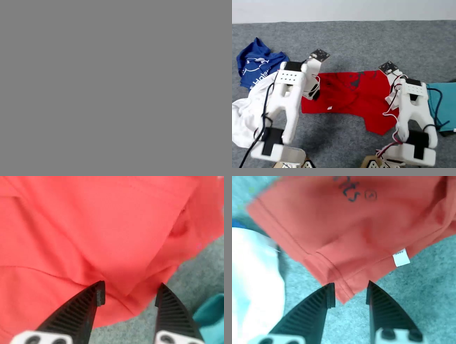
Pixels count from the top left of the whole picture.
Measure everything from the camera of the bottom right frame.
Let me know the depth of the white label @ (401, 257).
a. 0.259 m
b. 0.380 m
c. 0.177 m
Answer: c
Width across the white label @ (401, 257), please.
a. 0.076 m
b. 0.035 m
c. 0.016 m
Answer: c
